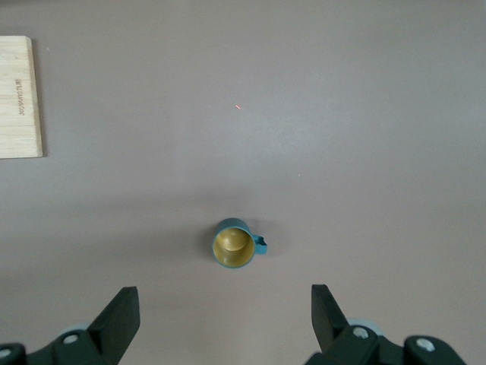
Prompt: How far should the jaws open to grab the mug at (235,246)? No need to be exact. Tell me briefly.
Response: Somewhere near 9 cm.

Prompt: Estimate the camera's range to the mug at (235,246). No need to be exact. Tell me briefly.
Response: Somewhere near 64 cm.

